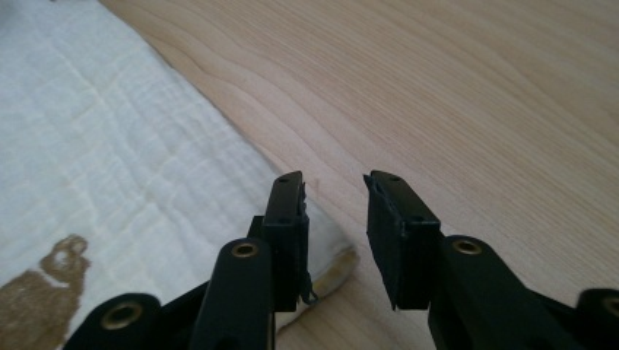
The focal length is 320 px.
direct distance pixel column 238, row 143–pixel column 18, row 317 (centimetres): 11.0
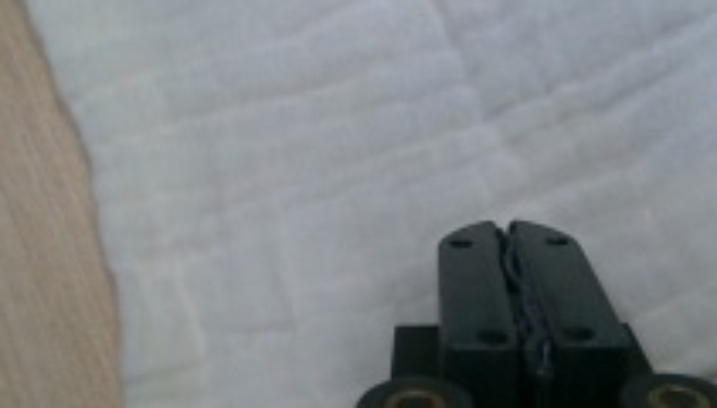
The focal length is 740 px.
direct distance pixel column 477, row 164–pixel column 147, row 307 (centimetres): 5.8
